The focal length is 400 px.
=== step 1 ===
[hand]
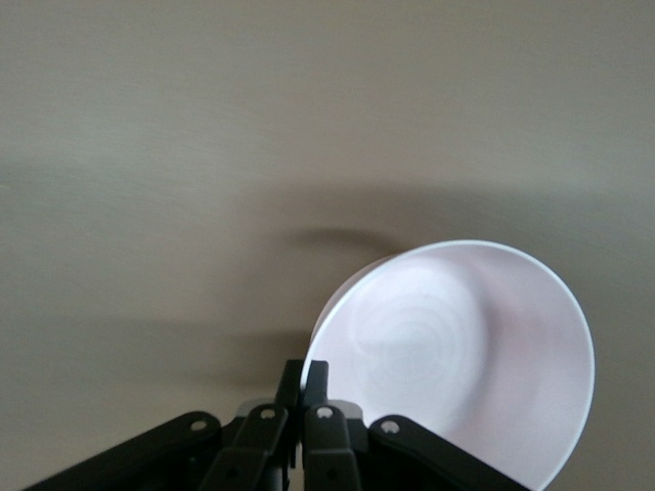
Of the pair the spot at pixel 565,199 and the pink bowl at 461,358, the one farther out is the spot at pixel 565,199.
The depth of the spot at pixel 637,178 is 21 centimeters.
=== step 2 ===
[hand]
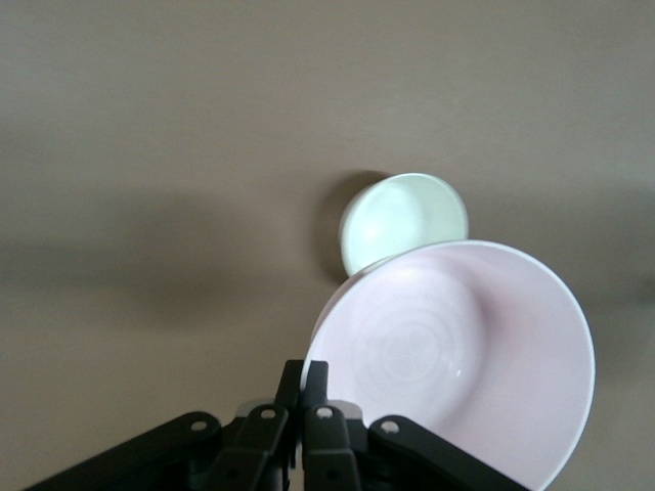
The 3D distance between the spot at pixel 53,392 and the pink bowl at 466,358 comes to 35 centimeters.
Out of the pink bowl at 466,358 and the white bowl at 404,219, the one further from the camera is the white bowl.
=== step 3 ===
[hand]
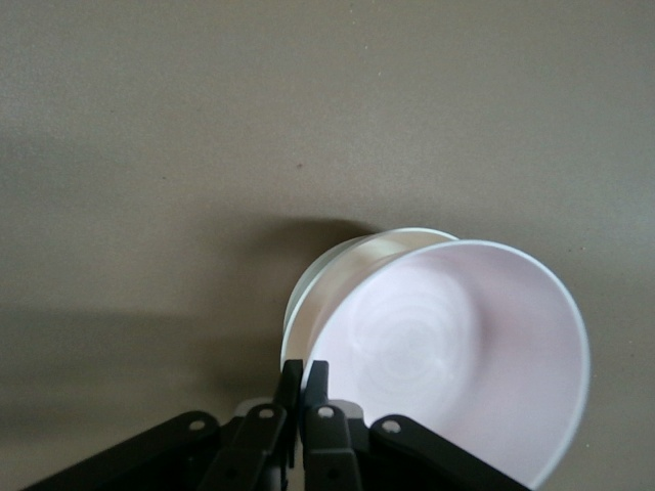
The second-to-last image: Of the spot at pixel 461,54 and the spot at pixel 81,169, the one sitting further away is the spot at pixel 461,54.
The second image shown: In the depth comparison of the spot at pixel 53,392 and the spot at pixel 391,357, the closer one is the spot at pixel 391,357.
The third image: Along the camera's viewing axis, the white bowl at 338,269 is 17 centimeters out.
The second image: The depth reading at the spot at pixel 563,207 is 44 centimeters.
